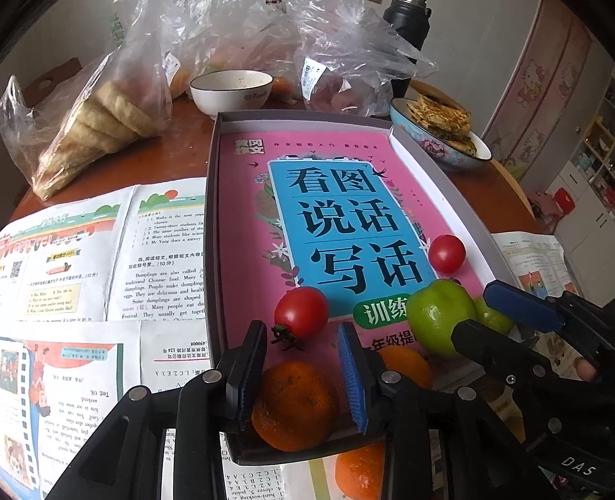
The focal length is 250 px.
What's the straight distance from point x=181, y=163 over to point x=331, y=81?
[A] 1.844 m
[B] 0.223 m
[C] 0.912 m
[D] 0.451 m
B
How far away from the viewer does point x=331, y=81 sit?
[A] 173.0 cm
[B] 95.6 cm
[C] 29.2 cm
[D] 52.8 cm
C
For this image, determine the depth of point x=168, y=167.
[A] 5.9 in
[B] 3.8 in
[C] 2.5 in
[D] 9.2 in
D
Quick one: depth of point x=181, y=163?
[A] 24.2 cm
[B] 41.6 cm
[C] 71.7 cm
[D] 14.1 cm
A
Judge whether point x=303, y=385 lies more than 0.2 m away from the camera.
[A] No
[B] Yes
A
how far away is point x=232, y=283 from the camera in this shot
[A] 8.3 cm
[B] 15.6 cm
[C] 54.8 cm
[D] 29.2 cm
B
